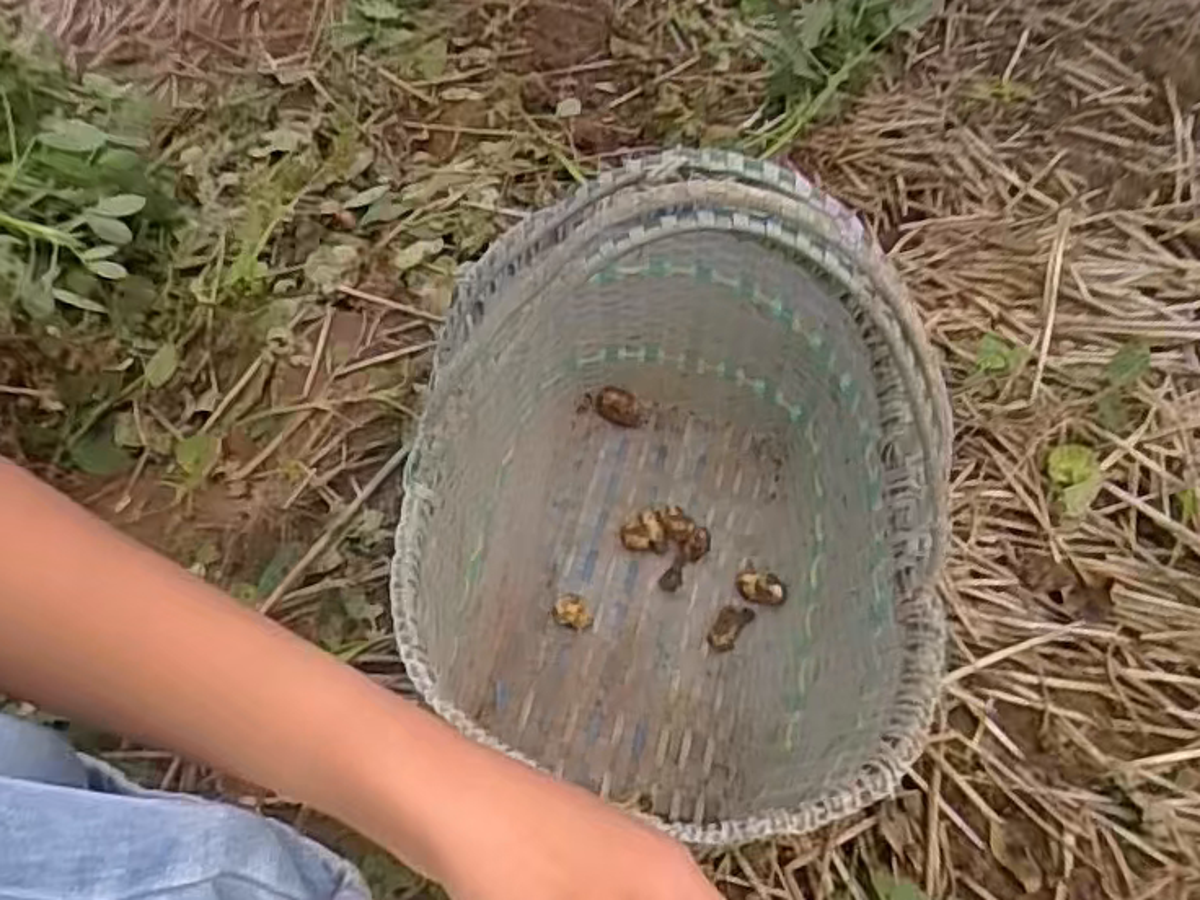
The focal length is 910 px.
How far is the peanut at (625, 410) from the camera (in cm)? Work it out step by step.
Endpoints: (596, 395), (648, 421)
Physical size ≈ 4.0 cm
Apparent size = √((648 - 596)² + (421 - 395)²) = 58 px
Depth = focal length · physical size / apparent size = 910 · 4.0 / 58 = 62.8 cm
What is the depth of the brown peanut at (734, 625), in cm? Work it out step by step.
Endpoints: (747, 606), (714, 651)
Physical size ≈ 3.4 cm
Apparent size = √((747 - 714)² + (651 - 606)²) = 56 px
Depth = focal length · physical size / apparent size = 910 · 3.4 / 56 = 55.2 cm
